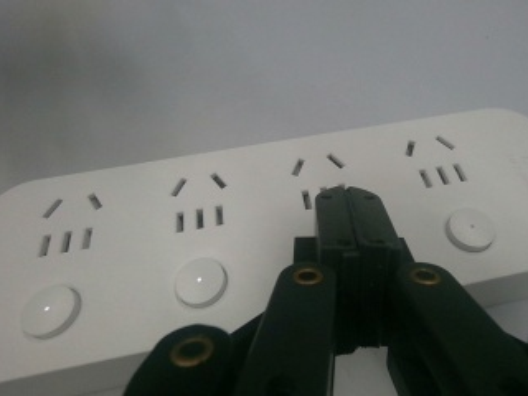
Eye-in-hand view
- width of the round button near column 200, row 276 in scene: 1.4 centimeters
